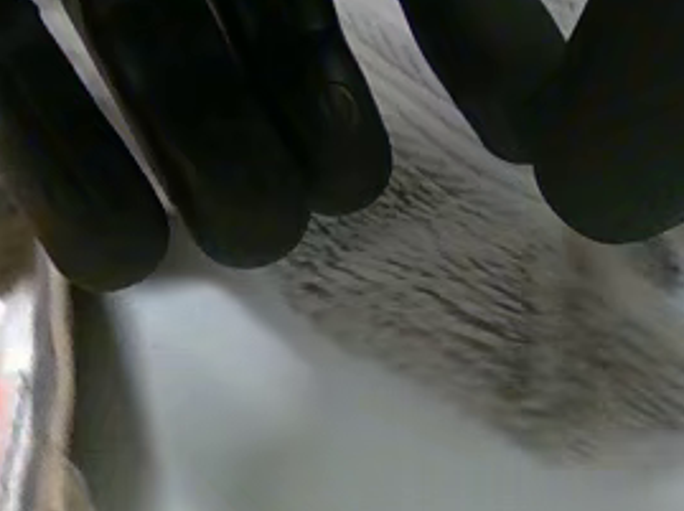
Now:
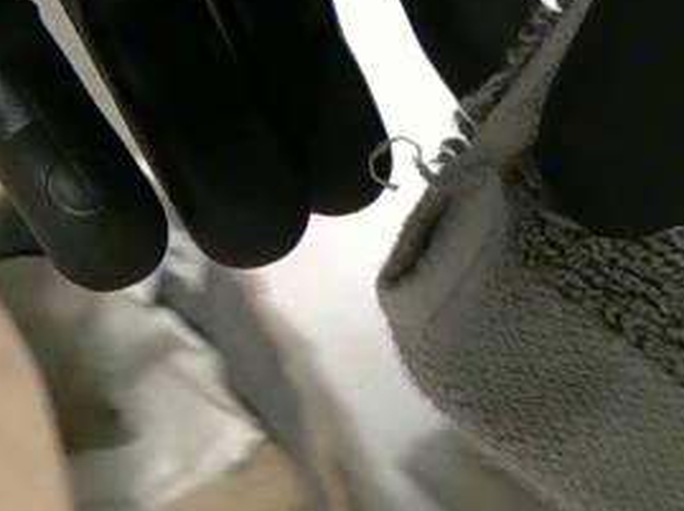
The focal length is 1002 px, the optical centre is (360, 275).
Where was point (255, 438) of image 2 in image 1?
hidden
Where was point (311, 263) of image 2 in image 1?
hidden
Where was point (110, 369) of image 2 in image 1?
out of view
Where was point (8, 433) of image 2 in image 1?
out of view
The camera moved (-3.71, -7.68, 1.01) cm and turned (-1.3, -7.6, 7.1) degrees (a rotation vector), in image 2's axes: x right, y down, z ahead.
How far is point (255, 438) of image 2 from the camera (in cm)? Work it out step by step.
In image 1: hidden, so can't triangulate
Depth ~ 32.7 cm
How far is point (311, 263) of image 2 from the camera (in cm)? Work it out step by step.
In image 1: hidden, so can't triangulate
Depth ~ 36.3 cm
